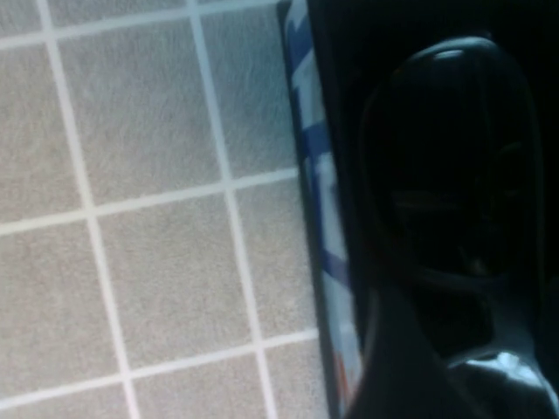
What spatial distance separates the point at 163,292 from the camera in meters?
0.158

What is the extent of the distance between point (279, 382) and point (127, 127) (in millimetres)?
89

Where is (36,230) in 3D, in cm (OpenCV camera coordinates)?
(-6.9, 0.3, 15.3)

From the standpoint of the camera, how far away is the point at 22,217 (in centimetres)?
15.3

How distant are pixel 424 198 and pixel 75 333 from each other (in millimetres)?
108

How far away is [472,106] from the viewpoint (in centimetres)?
14.8

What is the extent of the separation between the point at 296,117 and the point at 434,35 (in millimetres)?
43

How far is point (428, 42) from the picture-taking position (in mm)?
145

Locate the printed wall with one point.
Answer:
(318, 219)

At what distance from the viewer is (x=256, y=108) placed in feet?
0.513

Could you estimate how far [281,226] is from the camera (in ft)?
0.523

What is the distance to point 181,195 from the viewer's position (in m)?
0.156

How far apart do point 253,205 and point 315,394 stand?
62mm

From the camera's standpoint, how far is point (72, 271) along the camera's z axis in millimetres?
155

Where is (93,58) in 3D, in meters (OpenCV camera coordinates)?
(-0.052, -0.046, 0.152)
